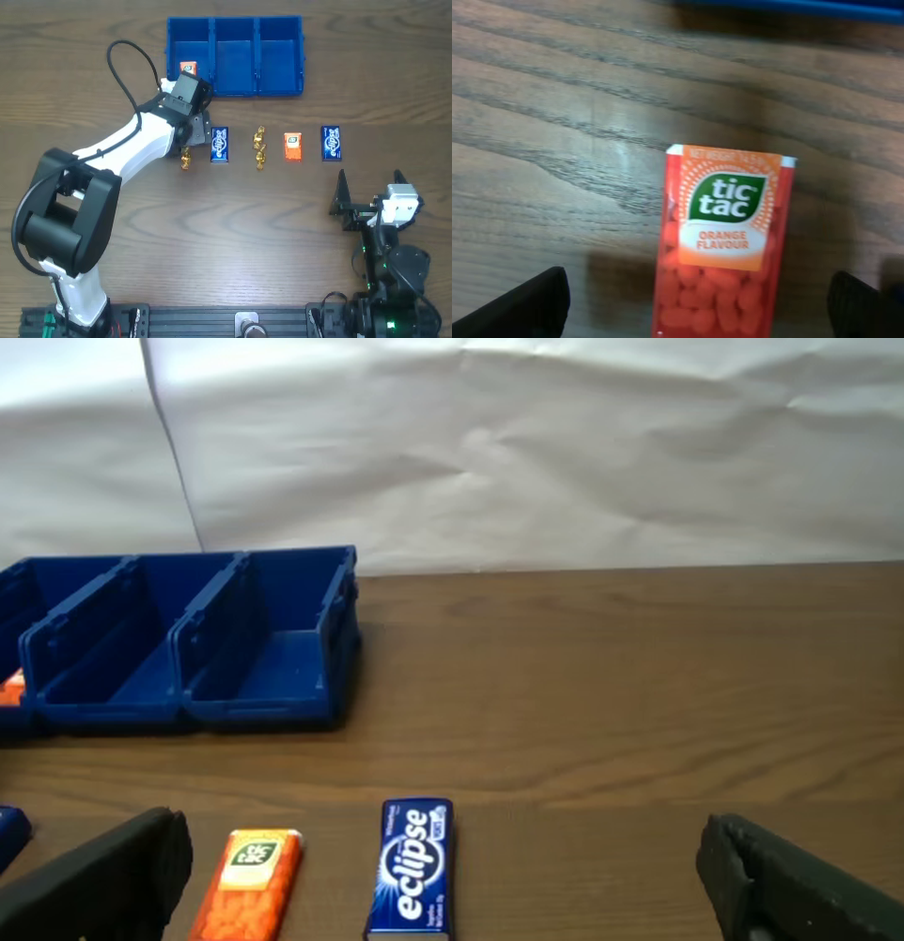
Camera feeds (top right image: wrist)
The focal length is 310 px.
<question>What two moves in the plane at right angles to the fingers would put the TCP in line with the orange box at (x=720, y=253)? Report lengths in cm. Tell me briefly.</question>
<answer>0.8 centimeters to the right and 1.2 centimeters up.</answer>
